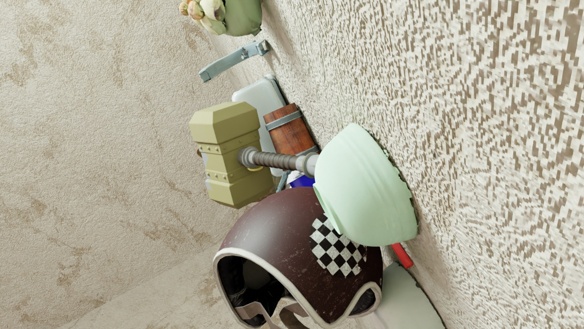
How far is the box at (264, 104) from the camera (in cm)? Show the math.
Opposite edges: (235, 91), (281, 175)
Actual span ≈ 21.0 cm
Span in pixels = √((281 − 235)² + (175 − 91)²) = 96 px
Focal length ≈ 420 px
Distance = focal length × actual span / span in pixels = 420 × 21.0 / 96 = 91.9 cm
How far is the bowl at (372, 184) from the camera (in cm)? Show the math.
Opposite edges: (344, 128), (409, 239)
Actual span ≈ 15.1 cm
Span in pixels = √((409 − 344)² + (239 − 128)²) = 129 px
Distance = focal length × actual span / span in pixels = 420 × 15.1 / 129 = 49.2 cm
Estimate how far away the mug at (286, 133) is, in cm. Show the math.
Opposite edges: (279, 108), (299, 153)
Actual span ≈ 9.5 cm
Span in pixels = √((299 − 279)² + (153 − 108)²) = 49 px
Distance = focal length × actual span / span in pixels = 420 × 9.5 / 49 = 81.4 cm
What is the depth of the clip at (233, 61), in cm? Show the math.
Opposite edges: (199, 75), (268, 43)
Actual span ≈ 14.6 cm
Span in pixels = √((268 − 199)² + (75 − 43)²) = 76 px
Distance = focal length × actual span / span in pixels = 420 × 14.6 / 76 = 80.7 cm
